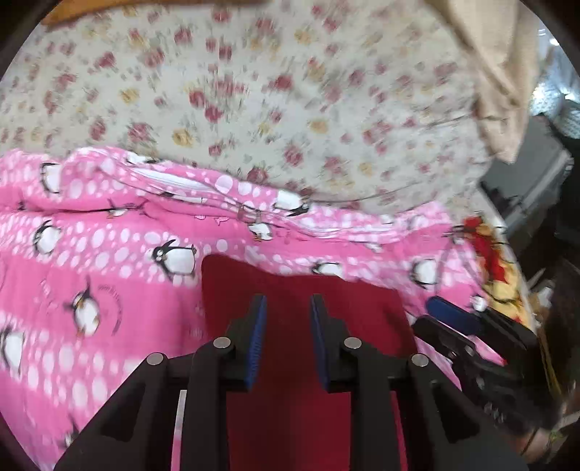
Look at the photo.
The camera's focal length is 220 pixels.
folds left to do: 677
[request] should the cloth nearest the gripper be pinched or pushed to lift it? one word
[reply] Pinched
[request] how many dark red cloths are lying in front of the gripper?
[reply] just one
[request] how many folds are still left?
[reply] 677 folds
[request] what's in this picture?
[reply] A black gripper is reaching toward a dark red cloth lying on pink penguin-print fabric, with cream floral fabric behind it.
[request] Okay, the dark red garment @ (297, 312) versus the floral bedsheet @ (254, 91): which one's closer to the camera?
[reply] It looks like the dark red garment is nearer.
